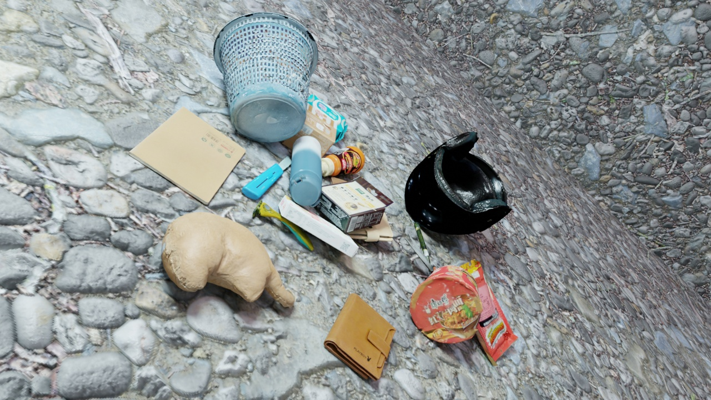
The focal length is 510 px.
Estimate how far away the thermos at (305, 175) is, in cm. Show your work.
Edge pixels: (308, 135), (304, 206)
True span across the line of sight ~ 14.3 cm
Span in the image = sqrt((308 - 304)**2 + (206 - 135)**2) = 71 px
Distance from the camera = focal length * true span / span in the image = 510 * 14.3 / 71 = 102.7 cm
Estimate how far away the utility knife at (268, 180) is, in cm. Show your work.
Edge pixels: (244, 195), (291, 161)
True span across the line of sight ~ 11.4 cm
Span in the image = sqrt((291 - 244)**2 + (195 - 161)**2) = 58 px
Distance from the camera = focal length * true span / span in the image = 510 * 11.4 / 58 = 100.2 cm
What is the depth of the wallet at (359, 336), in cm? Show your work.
Edge pixels: (337, 318), (387, 358)
True span across the line of sight ~ 10.8 cm
Span in the image = sqrt((387 - 337)**2 + (358 - 318)**2) = 64 px
Distance from the camera = focal length * true span / span in the image = 510 * 10.8 / 64 = 86.1 cm
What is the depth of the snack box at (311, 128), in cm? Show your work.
Edge pixels: (315, 103), (286, 146)
True span across the line of sight ~ 11.8 cm
Span in the image = sqrt((315 - 286)**2 + (146 - 103)**2) = 52 px
Distance from the camera = focal length * true span / span in the image = 510 * 11.8 / 52 = 115.7 cm
